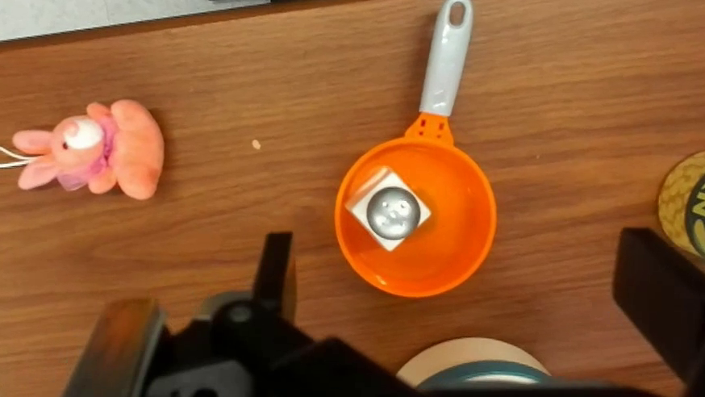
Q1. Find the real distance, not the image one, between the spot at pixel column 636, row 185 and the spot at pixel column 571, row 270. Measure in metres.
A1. 0.064 m

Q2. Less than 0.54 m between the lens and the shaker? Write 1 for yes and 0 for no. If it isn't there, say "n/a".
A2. 1

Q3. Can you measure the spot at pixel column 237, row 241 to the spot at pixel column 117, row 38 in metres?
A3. 0.135 m

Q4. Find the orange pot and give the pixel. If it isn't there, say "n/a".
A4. column 458, row 229

